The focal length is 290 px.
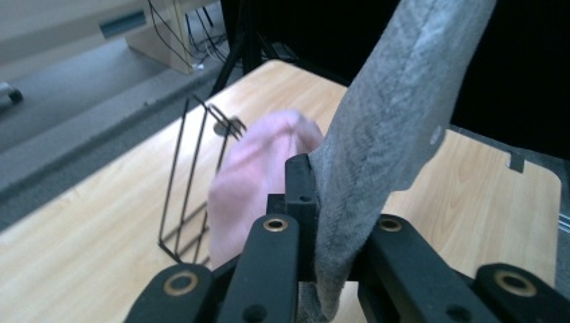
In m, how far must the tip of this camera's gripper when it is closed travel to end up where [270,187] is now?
0.106

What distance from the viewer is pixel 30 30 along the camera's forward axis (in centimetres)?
103.5

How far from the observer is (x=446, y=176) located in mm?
468

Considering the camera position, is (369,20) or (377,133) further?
(369,20)

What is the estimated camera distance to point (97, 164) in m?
1.214

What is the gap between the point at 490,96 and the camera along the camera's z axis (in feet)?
3.744

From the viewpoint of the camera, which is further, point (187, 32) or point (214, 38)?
point (214, 38)

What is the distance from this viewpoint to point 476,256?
1.243ft

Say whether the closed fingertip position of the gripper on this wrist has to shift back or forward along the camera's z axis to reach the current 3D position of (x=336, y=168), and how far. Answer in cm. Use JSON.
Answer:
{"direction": "back", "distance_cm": 4.2}

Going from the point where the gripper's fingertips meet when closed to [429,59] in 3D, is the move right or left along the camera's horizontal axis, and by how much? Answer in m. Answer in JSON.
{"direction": "right", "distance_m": 0.020}

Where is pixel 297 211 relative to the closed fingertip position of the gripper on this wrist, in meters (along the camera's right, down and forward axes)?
(-0.006, 0.006, -0.032)

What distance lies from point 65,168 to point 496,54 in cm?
171.8

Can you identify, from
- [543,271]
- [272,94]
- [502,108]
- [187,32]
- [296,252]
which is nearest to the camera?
[296,252]

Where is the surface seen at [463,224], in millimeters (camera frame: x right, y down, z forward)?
(252, 88, 411)

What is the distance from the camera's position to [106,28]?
1.238m

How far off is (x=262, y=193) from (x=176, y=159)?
26.2cm

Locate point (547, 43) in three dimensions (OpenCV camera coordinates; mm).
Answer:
(840, -377, 929)

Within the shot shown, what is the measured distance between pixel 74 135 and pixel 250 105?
1171mm

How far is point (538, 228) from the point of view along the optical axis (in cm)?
41.1

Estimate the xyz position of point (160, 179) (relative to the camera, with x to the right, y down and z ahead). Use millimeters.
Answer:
(-189, 27, 442)

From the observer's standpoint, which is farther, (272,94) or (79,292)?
(272,94)

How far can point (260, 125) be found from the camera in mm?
232

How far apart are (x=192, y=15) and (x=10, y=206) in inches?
61.42

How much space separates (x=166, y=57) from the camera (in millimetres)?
1694

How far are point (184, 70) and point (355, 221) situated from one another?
1799 millimetres

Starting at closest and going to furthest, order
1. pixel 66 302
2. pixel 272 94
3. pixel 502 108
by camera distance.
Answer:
pixel 66 302, pixel 272 94, pixel 502 108

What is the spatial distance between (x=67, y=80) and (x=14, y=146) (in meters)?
0.512
